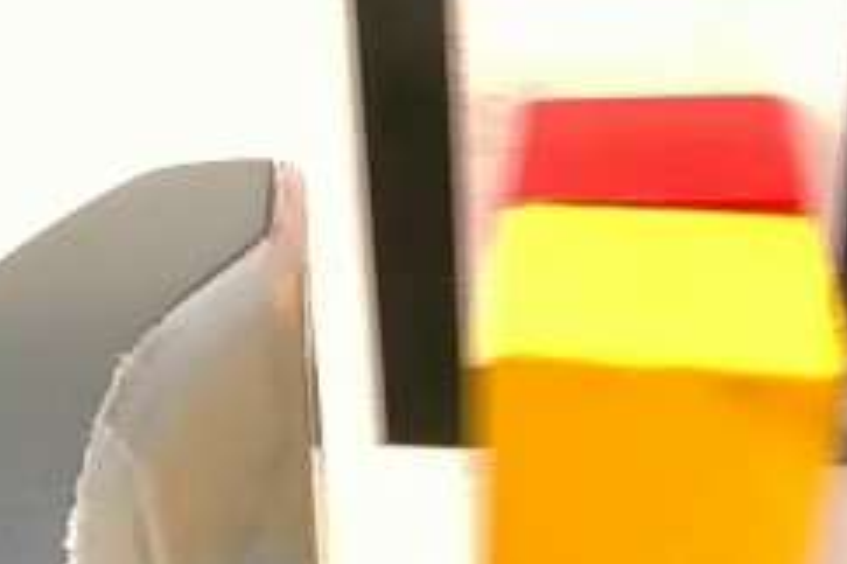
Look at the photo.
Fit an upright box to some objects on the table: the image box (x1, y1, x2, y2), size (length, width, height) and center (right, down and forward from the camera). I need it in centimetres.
1. red cube: [508, 95, 812, 214]; [4.1, 0.7, 3.1]; [3.5, -2.1, 21.1] cm

